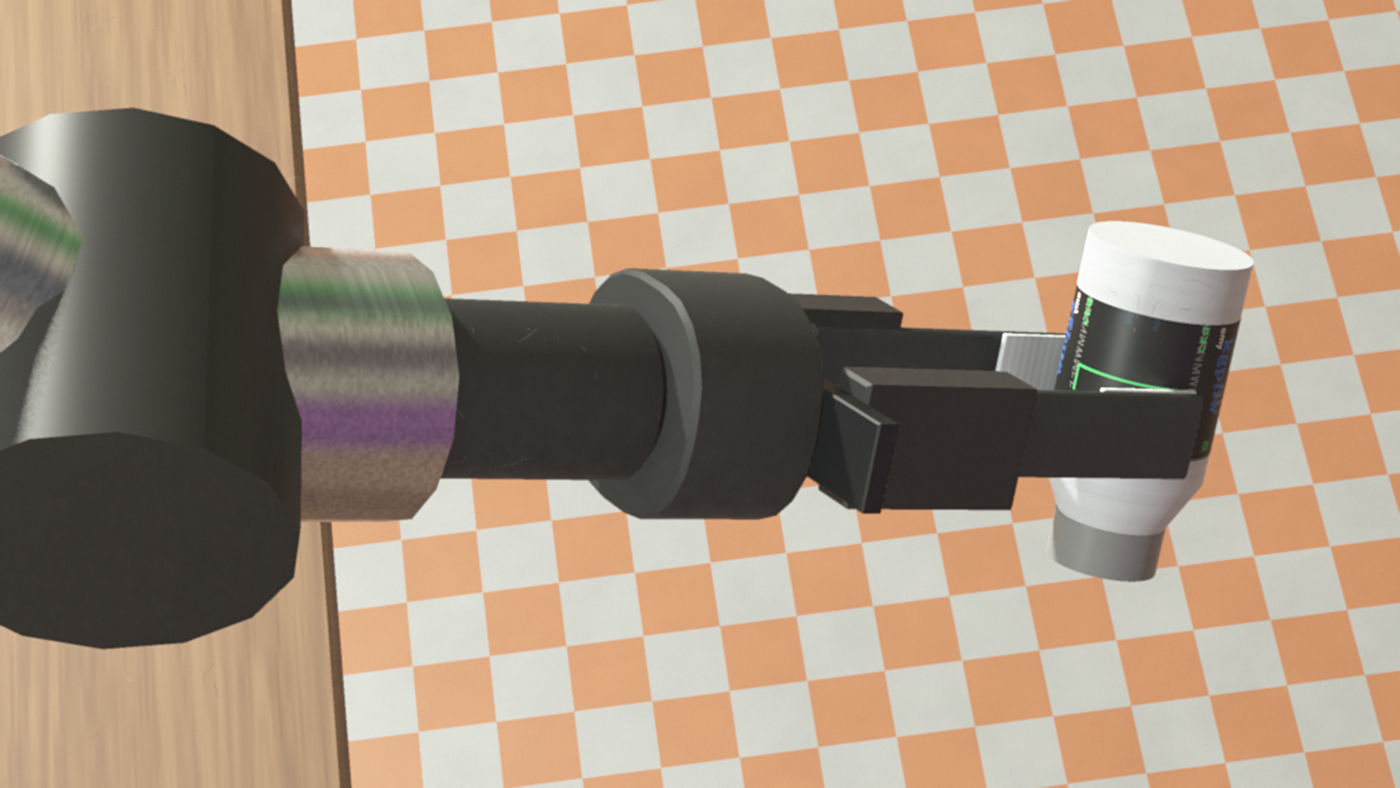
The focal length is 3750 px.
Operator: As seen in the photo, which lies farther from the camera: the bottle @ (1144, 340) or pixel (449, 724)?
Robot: Probably pixel (449, 724).
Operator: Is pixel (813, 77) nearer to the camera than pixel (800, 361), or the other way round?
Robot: Pretty sure it's pixel (800, 361).
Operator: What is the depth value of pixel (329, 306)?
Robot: Approximately 0.85 metres.
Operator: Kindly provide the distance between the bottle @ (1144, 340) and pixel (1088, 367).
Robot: About 0.02 metres, straight-line.
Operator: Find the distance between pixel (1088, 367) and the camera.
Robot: That's 0.98 metres.
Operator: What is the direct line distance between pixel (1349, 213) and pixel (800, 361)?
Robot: That's roughly 1.72 metres.
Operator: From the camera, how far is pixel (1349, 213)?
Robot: 2.57 metres, roughly.
